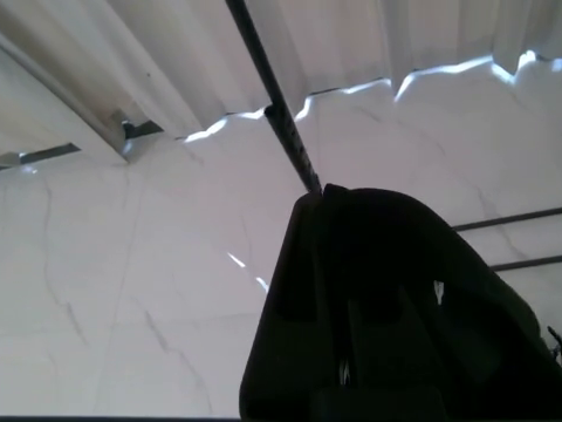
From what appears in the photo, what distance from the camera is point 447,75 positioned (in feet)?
4.666

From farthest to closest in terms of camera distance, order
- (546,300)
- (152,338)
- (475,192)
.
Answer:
(152,338)
(475,192)
(546,300)

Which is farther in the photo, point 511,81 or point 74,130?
point 74,130

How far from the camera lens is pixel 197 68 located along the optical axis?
1460 millimetres

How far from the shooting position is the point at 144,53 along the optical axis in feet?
4.307

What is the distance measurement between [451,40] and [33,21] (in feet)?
4.738

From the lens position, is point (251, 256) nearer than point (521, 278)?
No

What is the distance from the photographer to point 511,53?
1.288 m

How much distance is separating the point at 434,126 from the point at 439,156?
0.132 meters

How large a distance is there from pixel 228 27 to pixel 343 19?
0.385m

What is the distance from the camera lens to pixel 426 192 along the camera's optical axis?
48.53 inches

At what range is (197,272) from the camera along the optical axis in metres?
1.374

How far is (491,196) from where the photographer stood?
3.803 feet

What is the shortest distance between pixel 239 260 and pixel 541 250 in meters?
0.930

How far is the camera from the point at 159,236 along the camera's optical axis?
1504 mm

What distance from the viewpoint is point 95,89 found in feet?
5.226

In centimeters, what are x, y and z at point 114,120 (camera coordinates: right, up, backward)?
(-75.5, 41.2, -174.3)

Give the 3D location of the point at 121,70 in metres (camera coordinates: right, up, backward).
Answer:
(-0.572, 0.503, -1.377)

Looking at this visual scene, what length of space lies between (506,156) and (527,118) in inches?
6.54

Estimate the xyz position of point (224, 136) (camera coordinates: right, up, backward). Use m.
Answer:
(-0.241, 0.319, -1.644)

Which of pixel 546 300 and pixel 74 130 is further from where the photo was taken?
pixel 74 130

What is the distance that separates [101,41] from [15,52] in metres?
0.309

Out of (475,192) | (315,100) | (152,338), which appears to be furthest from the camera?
(315,100)
